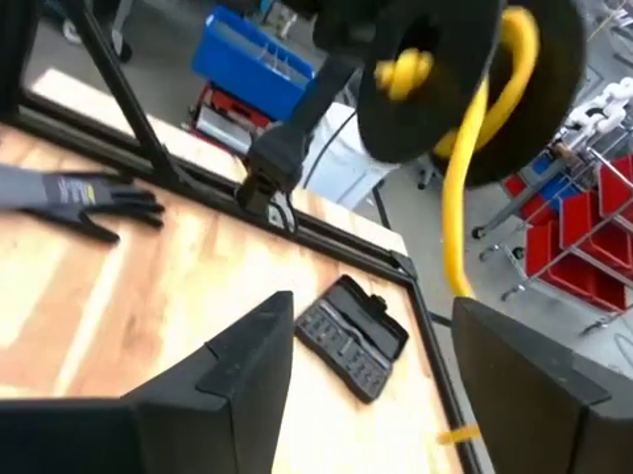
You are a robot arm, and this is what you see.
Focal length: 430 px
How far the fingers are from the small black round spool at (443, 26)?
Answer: About 3.2 in.
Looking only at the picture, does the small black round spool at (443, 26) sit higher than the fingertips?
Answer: Yes.
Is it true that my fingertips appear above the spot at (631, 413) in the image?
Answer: Yes.
